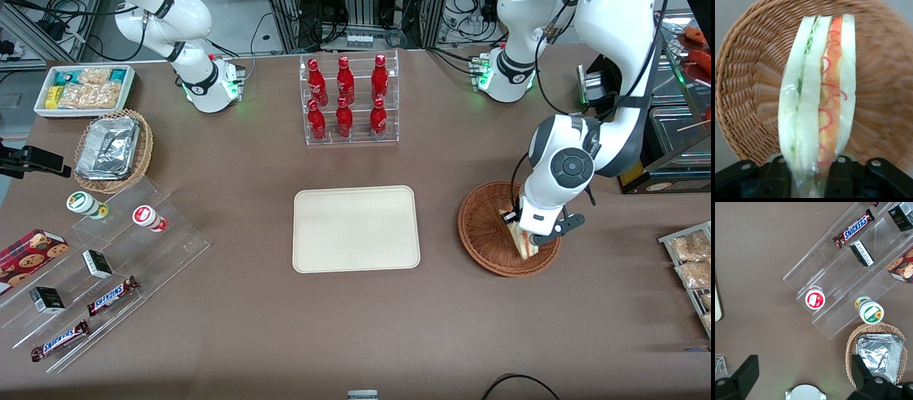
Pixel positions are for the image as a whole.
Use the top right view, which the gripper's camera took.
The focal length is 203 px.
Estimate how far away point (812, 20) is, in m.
0.18
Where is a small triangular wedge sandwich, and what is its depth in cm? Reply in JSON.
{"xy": [817, 102], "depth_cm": 12.6}
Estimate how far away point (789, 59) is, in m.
0.15
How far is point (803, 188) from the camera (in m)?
0.10
